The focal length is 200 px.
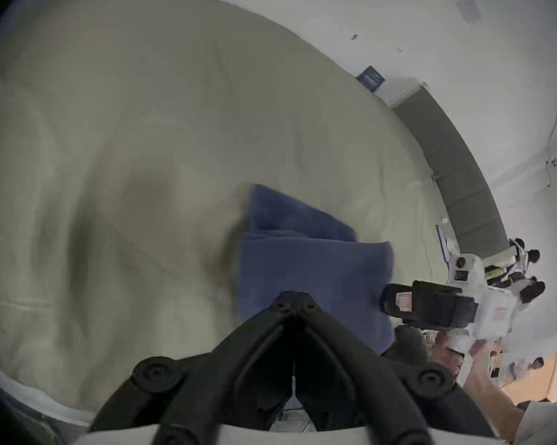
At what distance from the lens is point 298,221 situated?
0.22 m

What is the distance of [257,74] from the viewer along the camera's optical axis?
293 millimetres

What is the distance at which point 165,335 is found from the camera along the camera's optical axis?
0.386 ft

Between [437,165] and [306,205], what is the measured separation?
1060 mm

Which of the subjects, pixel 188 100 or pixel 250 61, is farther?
pixel 250 61

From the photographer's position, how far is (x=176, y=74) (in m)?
0.19

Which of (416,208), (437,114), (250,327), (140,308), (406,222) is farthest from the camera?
(437,114)

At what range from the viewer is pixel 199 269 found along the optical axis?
0.15m

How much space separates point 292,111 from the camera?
0.997ft

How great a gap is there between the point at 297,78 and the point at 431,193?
0.76 meters

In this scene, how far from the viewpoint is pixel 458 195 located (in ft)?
2.40

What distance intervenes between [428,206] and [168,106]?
2.804ft

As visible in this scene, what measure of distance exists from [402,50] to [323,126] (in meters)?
1.11

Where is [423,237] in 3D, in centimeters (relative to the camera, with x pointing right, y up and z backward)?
(43.3, -5.3, -49.2)

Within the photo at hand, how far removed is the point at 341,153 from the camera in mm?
348

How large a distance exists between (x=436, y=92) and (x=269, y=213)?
5.660 feet

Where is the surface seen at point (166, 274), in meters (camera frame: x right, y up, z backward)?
(-0.086, -0.040, -0.135)

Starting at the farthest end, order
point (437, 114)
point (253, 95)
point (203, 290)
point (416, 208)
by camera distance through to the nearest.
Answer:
point (437, 114)
point (416, 208)
point (253, 95)
point (203, 290)

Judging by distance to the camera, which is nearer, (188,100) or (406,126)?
(188,100)

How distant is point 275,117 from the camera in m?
0.27

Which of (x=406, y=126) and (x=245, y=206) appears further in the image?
(x=406, y=126)

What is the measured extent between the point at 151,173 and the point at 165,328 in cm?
12.5

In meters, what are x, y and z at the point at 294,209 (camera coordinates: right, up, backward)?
(0.018, 0.015, -0.224)
